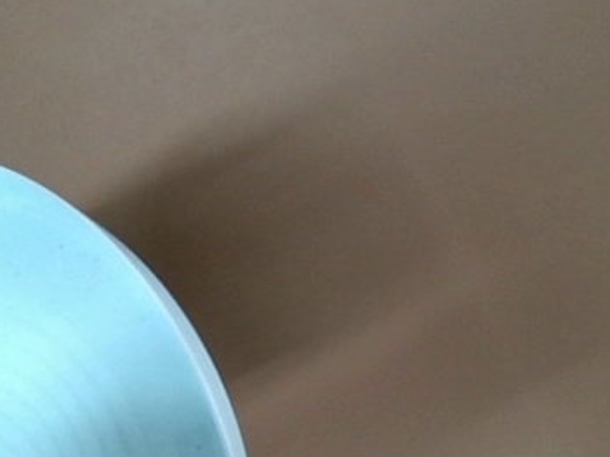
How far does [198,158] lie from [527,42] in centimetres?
25.8

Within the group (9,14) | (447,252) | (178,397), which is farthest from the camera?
(447,252)

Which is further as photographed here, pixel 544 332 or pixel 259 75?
pixel 544 332

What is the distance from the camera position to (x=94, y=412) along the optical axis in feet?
0.545

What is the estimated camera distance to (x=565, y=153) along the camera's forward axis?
1.749 ft

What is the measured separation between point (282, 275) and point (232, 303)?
4.7cm

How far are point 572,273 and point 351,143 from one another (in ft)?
0.709

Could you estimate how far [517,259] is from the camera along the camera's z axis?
55.2 cm

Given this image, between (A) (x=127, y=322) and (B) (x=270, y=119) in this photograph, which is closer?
(A) (x=127, y=322)

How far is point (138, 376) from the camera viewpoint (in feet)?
0.531

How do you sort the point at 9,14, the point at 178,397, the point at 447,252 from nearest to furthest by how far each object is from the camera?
the point at 178,397
the point at 9,14
the point at 447,252

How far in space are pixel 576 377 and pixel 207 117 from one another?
0.384 metres

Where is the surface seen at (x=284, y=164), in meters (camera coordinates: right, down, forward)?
(-0.016, -0.048, 0.521)

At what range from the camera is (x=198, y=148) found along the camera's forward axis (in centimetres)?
51.5

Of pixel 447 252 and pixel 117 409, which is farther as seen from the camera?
pixel 447 252

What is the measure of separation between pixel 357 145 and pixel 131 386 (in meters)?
0.382

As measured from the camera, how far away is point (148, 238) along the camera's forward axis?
1.736ft

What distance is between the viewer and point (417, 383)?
0.575m

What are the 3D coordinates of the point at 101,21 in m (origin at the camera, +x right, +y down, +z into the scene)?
(-0.143, -0.145, 0.489)

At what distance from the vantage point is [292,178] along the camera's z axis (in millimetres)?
524

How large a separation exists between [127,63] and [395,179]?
0.216m

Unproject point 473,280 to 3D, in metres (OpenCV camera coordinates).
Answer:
(0.139, 0.044, 0.554)

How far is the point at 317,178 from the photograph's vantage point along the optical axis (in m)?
0.525
